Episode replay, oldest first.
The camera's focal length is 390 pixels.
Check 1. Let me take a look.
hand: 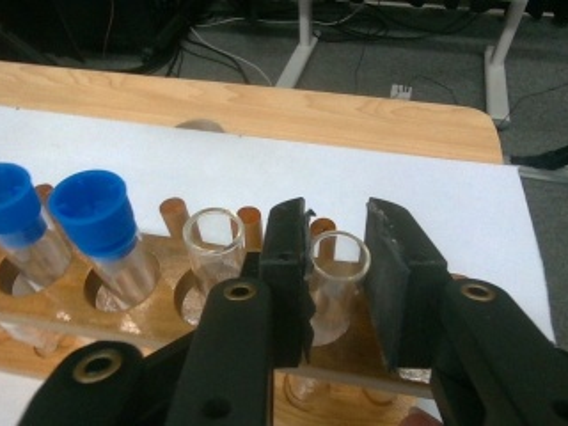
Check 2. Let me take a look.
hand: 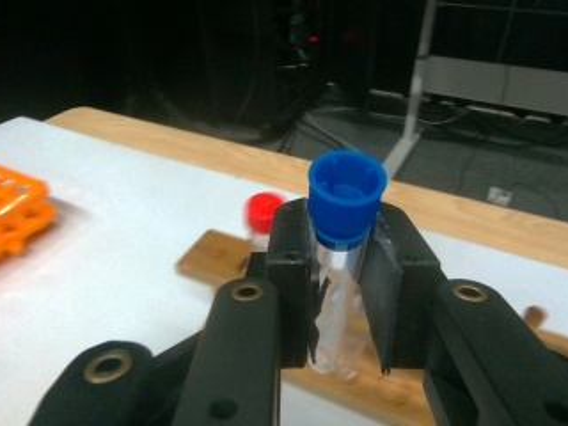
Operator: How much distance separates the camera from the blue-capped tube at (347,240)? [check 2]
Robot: Looks like 7.9 cm.
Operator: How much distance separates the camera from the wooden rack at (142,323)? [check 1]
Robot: Estimated at 11.1 cm.
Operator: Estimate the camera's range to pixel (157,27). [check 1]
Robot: Close to 152.9 cm.
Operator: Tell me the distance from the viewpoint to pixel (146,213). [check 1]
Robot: Close to 25.0 cm.
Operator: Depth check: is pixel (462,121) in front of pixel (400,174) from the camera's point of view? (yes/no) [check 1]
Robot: no
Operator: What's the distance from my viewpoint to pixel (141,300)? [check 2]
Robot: Maybe 31.2 cm.
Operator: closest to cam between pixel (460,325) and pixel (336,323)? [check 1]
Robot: That would be pixel (460,325).
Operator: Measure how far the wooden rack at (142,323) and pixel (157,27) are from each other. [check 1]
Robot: 167.5 cm
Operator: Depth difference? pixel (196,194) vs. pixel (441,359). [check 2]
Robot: I'd say 35.4 cm.
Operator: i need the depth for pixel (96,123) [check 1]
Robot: About 31.6 cm from the camera.
